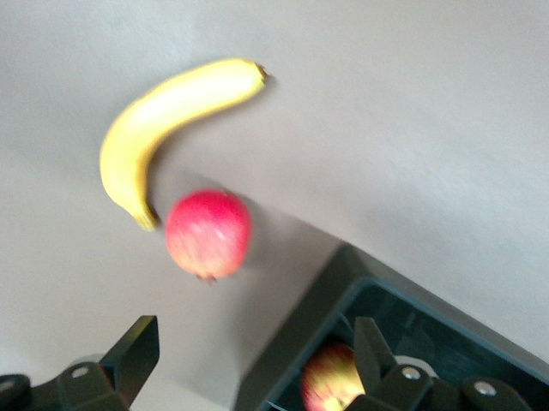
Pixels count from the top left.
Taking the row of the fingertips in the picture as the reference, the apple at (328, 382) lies below it.
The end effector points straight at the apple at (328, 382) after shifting 0.060 m right and 0.120 m down.
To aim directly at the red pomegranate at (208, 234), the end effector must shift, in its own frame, up.
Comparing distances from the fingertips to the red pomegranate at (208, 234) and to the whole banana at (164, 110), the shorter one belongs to the red pomegranate.
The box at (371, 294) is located 0.226 m from the end effector's fingertips.
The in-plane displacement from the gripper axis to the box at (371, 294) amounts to 0.111 m right and 0.047 m down.
